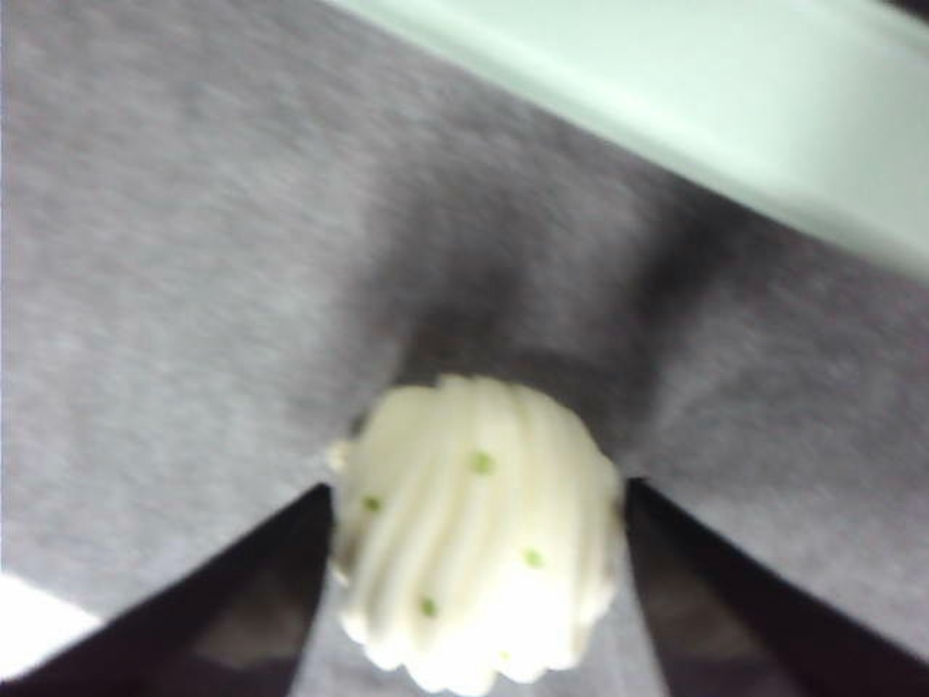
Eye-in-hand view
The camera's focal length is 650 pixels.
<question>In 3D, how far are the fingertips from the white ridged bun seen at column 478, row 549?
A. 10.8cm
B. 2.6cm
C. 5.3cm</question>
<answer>B</answer>
